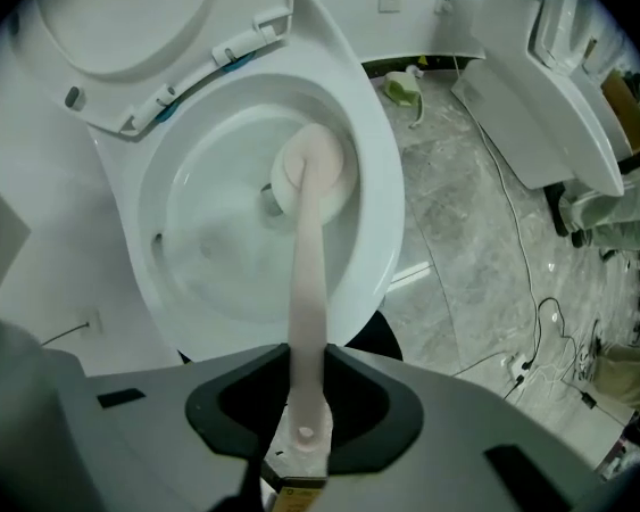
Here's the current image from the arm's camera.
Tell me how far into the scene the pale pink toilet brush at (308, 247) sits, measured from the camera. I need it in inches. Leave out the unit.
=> 4.9
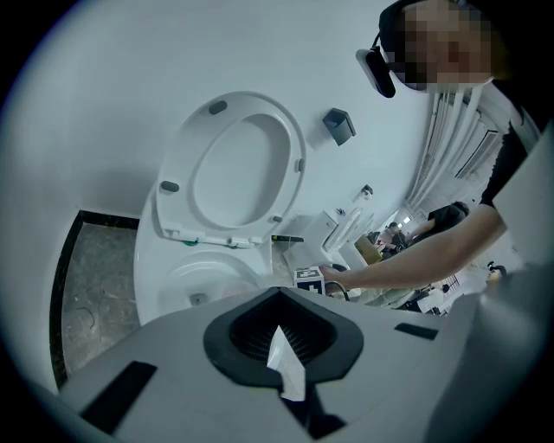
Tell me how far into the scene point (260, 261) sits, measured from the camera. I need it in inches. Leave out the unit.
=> 18.3
